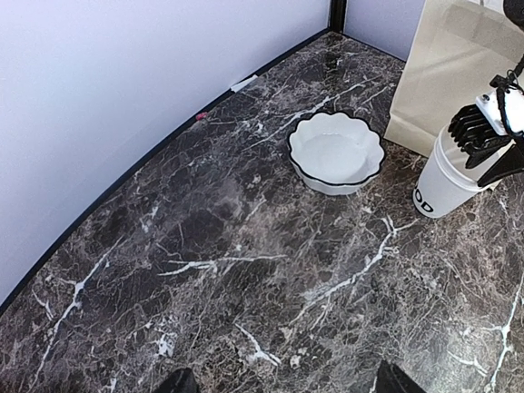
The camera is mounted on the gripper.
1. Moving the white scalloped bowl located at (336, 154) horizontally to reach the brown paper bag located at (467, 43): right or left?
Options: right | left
right
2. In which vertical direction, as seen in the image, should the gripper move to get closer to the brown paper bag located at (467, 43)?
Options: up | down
up
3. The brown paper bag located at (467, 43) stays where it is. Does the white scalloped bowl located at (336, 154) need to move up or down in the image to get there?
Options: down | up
up
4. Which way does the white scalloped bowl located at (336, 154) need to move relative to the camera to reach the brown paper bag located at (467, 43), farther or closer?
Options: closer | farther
closer
